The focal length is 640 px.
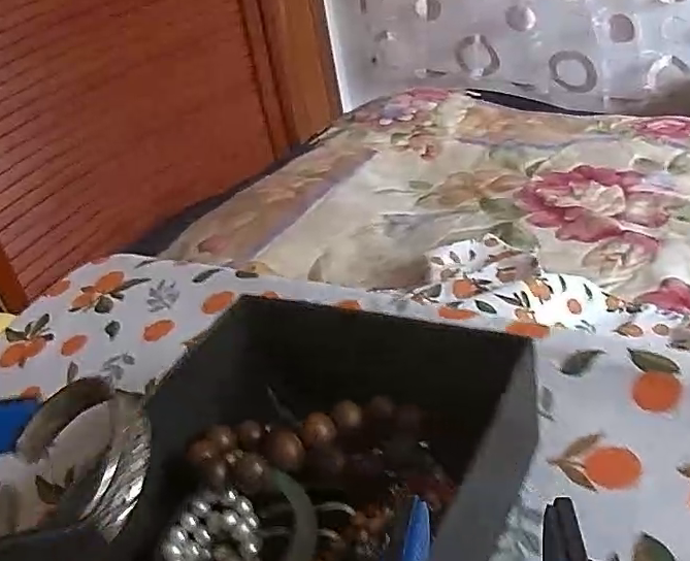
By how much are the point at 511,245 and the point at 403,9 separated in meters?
1.502

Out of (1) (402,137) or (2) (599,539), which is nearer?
(2) (599,539)

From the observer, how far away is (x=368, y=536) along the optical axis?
19.9 cm

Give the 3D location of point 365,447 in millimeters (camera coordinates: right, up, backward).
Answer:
(7, -60, -225)

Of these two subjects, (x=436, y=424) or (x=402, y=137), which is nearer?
(x=436, y=424)

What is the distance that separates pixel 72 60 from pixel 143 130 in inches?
7.99

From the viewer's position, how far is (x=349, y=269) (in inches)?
36.74

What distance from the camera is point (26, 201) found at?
36.12 inches

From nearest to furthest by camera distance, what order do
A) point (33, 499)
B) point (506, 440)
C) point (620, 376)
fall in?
point (506, 440)
point (620, 376)
point (33, 499)

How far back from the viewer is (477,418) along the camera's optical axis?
0.714 ft

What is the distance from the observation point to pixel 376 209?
107.4 centimetres

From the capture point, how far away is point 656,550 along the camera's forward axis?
18.1 cm

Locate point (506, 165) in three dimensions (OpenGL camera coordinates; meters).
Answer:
(0.298, 0.221, -1.162)

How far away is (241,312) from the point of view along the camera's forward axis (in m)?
0.266

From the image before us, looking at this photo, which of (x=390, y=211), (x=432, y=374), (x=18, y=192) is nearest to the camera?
(x=432, y=374)

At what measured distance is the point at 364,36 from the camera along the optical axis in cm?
223.2

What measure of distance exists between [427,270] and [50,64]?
0.691 metres

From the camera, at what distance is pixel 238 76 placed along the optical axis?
50.08 inches

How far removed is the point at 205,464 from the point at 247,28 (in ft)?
3.960

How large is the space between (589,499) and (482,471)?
6.7 cm

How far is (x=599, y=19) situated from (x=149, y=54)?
1358 millimetres

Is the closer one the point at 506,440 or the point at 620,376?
the point at 506,440

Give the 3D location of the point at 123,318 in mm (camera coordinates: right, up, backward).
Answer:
(-147, -21, -400)
